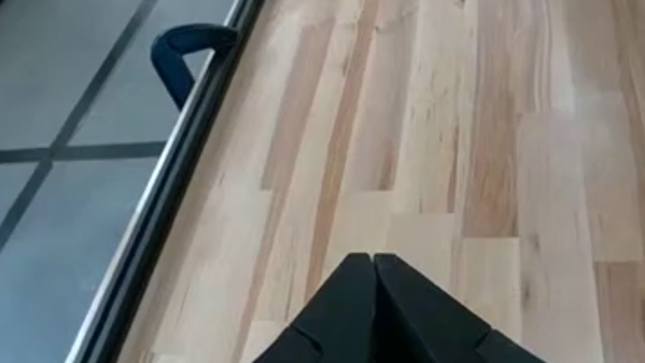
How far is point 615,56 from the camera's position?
0.470 meters

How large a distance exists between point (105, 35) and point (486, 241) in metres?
2.464

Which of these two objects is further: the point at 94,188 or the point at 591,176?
the point at 94,188

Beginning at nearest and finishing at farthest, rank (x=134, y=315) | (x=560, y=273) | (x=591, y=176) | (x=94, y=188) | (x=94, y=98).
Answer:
(x=560, y=273), (x=591, y=176), (x=134, y=315), (x=94, y=188), (x=94, y=98)

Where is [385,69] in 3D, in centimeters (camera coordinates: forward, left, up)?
(54.1, -5.8, 10.3)

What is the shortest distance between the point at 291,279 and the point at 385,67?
227 mm

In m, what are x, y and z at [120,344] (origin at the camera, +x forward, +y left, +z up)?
(0.423, 0.146, -0.118)

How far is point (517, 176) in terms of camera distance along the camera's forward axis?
0.424 m

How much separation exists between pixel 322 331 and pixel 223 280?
0.377 meters

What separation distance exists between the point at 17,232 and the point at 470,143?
5.738 feet

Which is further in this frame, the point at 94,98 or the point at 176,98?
the point at 94,98

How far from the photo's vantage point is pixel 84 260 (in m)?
1.654

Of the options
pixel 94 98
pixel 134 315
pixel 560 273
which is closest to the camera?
pixel 560 273

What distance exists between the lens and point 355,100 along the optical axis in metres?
0.526

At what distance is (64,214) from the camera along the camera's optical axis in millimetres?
1818

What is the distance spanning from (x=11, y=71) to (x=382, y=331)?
9.389 feet

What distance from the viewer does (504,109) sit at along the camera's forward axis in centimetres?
46.9

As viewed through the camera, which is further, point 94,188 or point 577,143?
point 94,188

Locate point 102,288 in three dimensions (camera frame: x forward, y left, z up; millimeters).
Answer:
(450, 169, -82)

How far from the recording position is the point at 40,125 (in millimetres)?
2197

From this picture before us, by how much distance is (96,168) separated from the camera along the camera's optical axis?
1.920 meters

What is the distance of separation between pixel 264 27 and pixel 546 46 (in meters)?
0.298

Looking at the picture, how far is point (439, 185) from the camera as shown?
1.437ft
